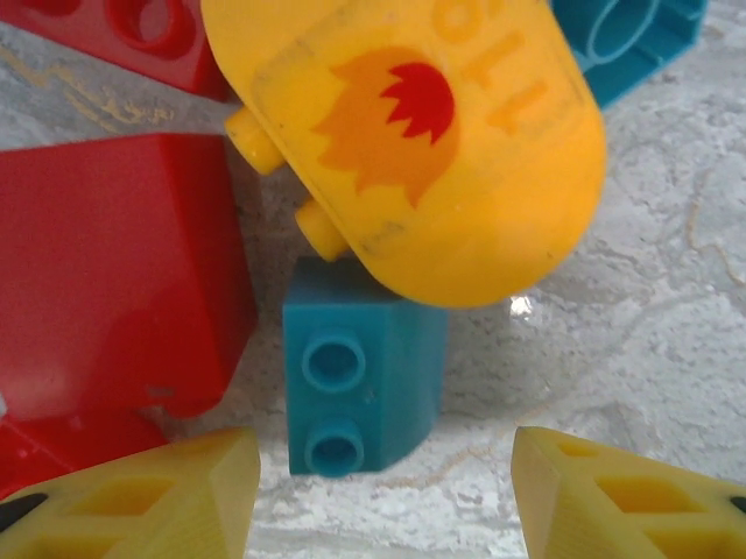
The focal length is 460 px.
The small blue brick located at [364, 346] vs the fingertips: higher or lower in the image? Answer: Higher.
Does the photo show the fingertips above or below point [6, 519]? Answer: Above.
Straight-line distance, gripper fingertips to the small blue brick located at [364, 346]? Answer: 34 mm.
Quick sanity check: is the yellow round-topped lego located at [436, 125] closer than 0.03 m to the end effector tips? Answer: No.
